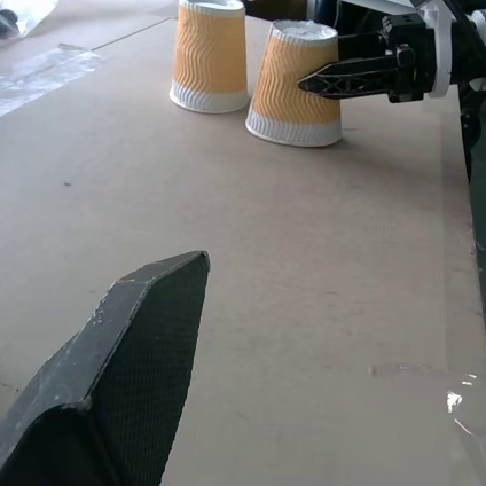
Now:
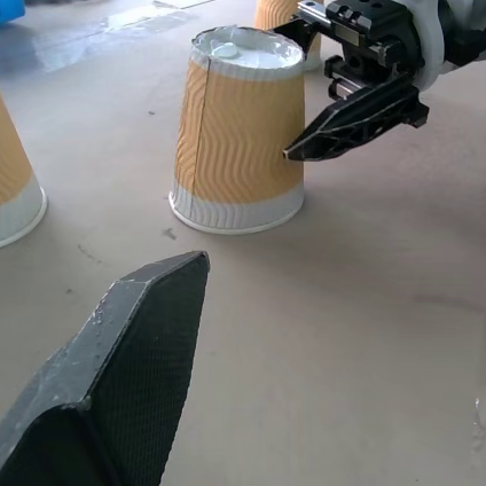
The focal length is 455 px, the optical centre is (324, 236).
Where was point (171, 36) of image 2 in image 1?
[84, 84]
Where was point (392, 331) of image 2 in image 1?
[356, 418]
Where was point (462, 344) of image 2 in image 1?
[428, 419]
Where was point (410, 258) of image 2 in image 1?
[365, 324]
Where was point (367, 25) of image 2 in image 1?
moved
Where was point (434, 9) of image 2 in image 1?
moved
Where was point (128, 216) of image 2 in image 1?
[50, 322]
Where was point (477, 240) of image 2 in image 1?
[429, 289]
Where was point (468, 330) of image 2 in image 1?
[432, 400]
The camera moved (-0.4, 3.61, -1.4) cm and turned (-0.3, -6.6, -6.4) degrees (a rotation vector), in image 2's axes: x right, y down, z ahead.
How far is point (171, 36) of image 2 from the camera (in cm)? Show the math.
Match in image 1: (84, 84)
Lens distortion: small
With the camera's turn undone = (84, 84) rotated by (0.3, 6.6, 6.4) degrees = (164, 67)
Disparity in y = 67 − 36 = 31 px
Pixels from centre = 67 − 236 = -169 px
Depth = (focal length × move down − pixels from centre × move ahead) / disparity = (455 × 3.61 − (-169) × (-1.4)) / 31 = (1642.55 − 236.6) / 31 = 1405.95 / 31 = 45.4 cm
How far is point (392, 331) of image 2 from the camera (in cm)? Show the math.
Match in image 1: (356, 418)
Lens distortion: small
With the camera's turn undone = (356, 418) rotated by (0.3, 6.6, 6.4) degrees = (388, 423)
Disparity in y = 423 − 331 = 92 px
Pixels from centre = 423 − 236 = 187 px
Depth = (focal length × move down − pixels from centre × move ahead) / disparity = (455 × 3.61 − 187 × (-1.4)) / 92 = (1642.55 − (-261.8)) / 92 = 1904.35 / 92 = 20.7 cm
